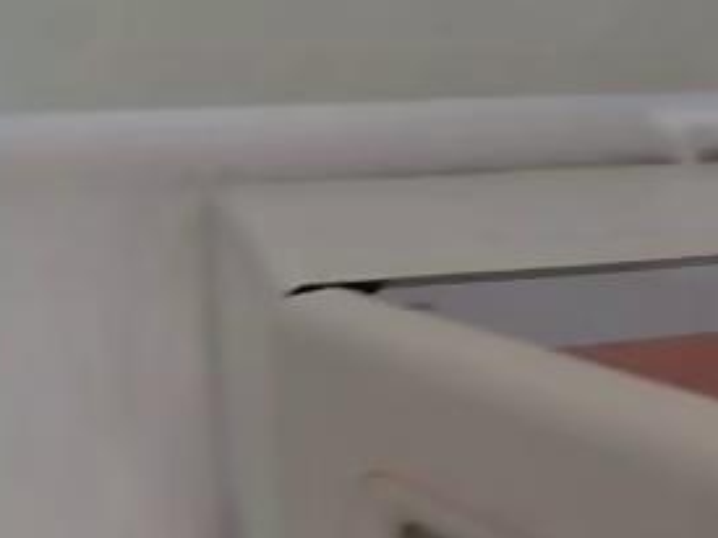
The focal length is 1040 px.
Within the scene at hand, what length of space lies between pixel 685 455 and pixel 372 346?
0.346 feet

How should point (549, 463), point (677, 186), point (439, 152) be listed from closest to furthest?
point (549, 463)
point (677, 186)
point (439, 152)

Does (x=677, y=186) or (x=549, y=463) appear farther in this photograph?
(x=677, y=186)

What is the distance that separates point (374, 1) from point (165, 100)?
0.148m

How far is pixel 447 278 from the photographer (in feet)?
1.045

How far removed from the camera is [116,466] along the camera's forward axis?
61.0cm

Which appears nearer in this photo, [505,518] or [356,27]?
[505,518]

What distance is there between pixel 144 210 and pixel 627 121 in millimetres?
298

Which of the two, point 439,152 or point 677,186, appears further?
point 439,152

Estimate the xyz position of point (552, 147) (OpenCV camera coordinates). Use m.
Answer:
(0.118, -0.073, 0.628)

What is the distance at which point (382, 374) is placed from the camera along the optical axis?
0.908ft

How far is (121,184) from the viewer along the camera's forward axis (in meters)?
0.574

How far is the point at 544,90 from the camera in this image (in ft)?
2.365

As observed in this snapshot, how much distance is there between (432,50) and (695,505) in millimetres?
534

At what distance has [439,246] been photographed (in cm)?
36.5

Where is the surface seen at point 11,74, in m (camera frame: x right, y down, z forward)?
(-0.196, -0.110, 0.611)

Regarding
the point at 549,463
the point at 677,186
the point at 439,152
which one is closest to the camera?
the point at 549,463

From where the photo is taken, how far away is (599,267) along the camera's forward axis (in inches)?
12.95

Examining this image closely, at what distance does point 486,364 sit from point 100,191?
1.221 ft

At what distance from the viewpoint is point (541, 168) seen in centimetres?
62.6

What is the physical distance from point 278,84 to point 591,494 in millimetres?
486

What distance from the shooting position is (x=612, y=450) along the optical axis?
0.685 feet

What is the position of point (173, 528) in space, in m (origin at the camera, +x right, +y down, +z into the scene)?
(-0.111, 0.158, 0.629)
